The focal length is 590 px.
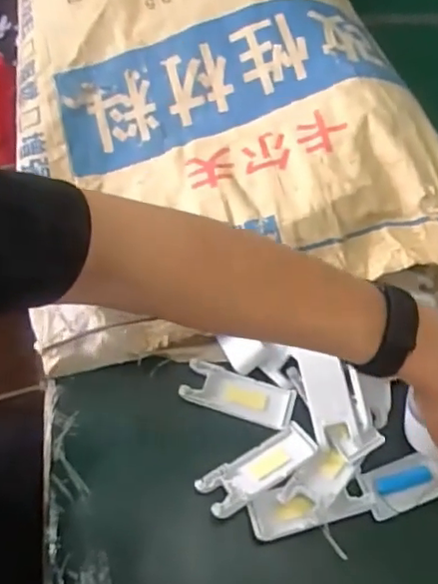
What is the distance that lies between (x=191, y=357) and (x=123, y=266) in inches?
9.55

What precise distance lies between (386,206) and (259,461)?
0.272m

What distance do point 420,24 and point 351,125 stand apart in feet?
1.618

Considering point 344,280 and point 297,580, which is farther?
point 297,580

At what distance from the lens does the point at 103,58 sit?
2.406 feet

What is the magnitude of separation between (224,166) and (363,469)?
33.1 centimetres

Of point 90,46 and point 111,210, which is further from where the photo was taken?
point 90,46

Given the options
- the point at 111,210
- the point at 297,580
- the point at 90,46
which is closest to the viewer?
the point at 111,210

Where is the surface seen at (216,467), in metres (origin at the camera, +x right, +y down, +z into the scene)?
(-0.002, 0.154, 0.545)

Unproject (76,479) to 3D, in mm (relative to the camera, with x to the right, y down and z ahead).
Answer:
(-123, 161, 538)

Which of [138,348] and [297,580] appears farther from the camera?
[138,348]

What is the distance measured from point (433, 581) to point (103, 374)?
34.1 centimetres

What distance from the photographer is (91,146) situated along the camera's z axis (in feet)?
2.309

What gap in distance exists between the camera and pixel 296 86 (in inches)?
25.81

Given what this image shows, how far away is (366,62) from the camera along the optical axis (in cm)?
64.6

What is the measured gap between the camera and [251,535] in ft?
1.712

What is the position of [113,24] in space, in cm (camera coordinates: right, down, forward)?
(-13.7, -34.5, 74.3)

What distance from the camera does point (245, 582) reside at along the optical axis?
0.505 m

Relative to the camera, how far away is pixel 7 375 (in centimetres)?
78.4

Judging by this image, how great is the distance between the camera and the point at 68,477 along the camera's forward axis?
538 millimetres

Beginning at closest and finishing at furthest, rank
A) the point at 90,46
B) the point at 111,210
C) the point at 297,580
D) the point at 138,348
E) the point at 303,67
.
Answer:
the point at 111,210 < the point at 297,580 < the point at 138,348 < the point at 303,67 < the point at 90,46

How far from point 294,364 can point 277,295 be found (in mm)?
226

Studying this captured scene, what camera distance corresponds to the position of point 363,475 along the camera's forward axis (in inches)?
21.18
